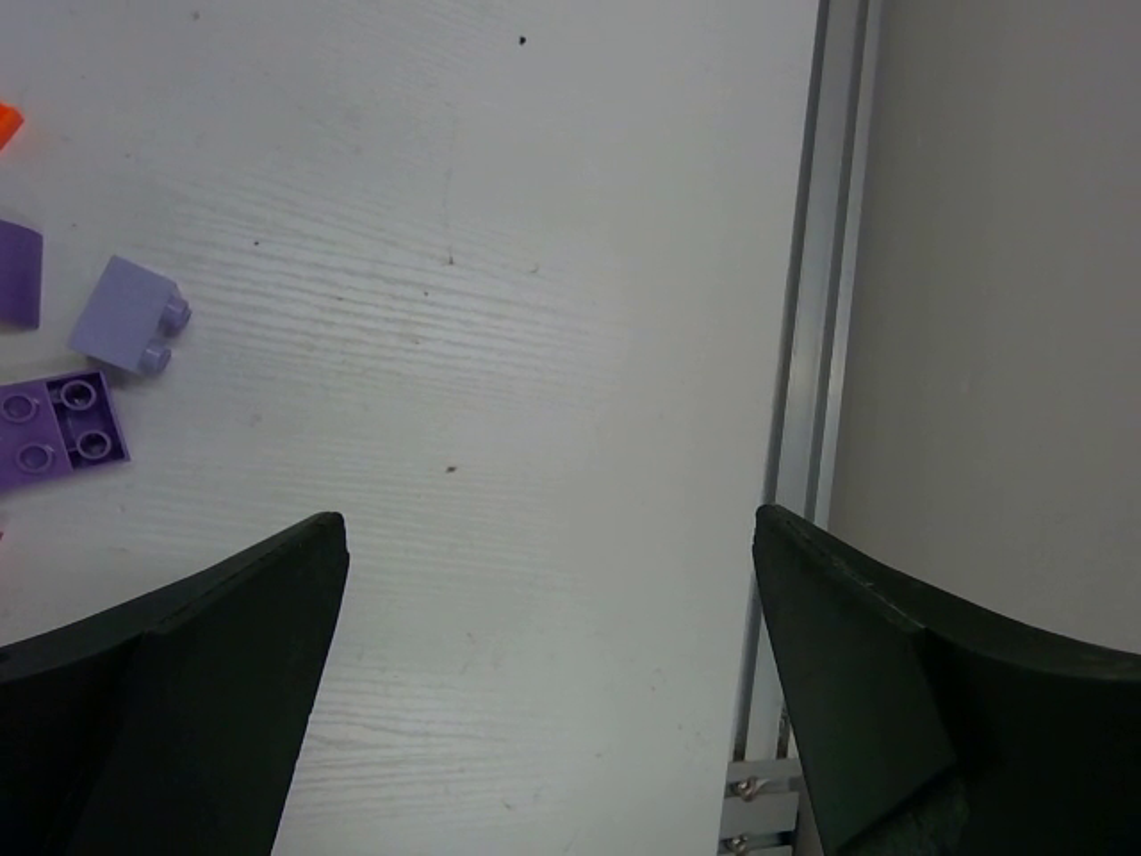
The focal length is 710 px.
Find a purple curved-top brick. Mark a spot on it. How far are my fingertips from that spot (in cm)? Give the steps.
Where the fingertips would meet: pixel (549, 524), depth ≈ 14.9 cm
Purple curved-top brick: pixel (22, 245), depth ≈ 22.2 cm
Forward = object depth − fingertip depth = 22.2 − 14.9 = 7.3 cm
Right of the fingertips ≈ -17.1 cm
Down from the fingertips ≈ -7.9 cm
Total distance = √(forward² + right² + down²) = √(7.3² + (-17.1)² + (-7.9)²) = 20.2 cm
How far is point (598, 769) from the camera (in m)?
0.321
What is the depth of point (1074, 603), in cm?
30.5
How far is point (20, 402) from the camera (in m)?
0.214
